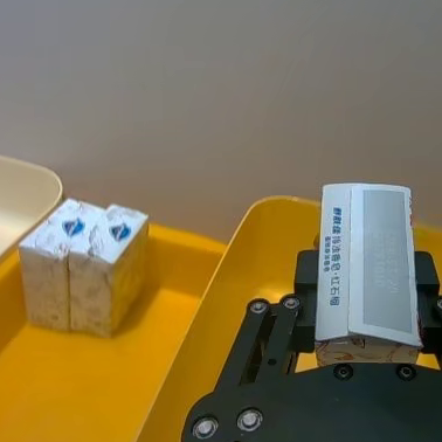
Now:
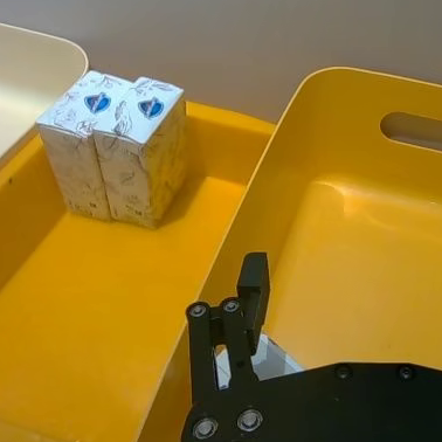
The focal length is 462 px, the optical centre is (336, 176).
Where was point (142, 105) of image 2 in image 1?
[112, 230]
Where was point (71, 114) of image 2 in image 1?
[50, 237]
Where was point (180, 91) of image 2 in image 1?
[145, 217]
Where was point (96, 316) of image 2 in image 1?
[48, 425]
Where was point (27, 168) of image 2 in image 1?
[0, 285]
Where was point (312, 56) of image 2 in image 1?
[258, 189]
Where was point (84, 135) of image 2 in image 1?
[61, 256]
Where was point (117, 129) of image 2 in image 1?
[90, 250]
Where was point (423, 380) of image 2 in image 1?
on the gripper
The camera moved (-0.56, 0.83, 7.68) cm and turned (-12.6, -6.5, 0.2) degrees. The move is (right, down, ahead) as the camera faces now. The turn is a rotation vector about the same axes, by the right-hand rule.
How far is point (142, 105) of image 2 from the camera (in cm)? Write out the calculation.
Match in image 1: (112, 230)
Lens distortion: small
Corrected for the turn = (112, 230) rotated by (12.6, 6.5, -0.2) degrees = (174, 128)
Parallax in x = 174 − 142 = 32 px
Pixels from centre = 174 − 336 = -162 px
Depth = (focal length × move right − pixels from centre × move ahead) / parallax = (462 × (-0.56) − (-162) × 7.68) / 32 = (-258.72 − (-1244.16)) / 32 = 985.44 / 32 = 30.8 cm
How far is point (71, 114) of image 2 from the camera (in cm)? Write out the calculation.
Match in image 1: (50, 237)
Lens distortion: small
Corrected for the turn = (50, 237) rotated by (12.6, 6.5, -0.2) degrees = (119, 135)
Parallax in x = 119 − 71 = 48 px
Pixels from centre = 119 − 336 = -217 px
Depth = (focal length × move right − pixels from centre × move ahead) / parallax = (462 × (-0.56) − (-217) × 7.68) / 48 = (-258.72 − (-1666.56)) / 48 = 1407.84 / 48 = 29.3 cm
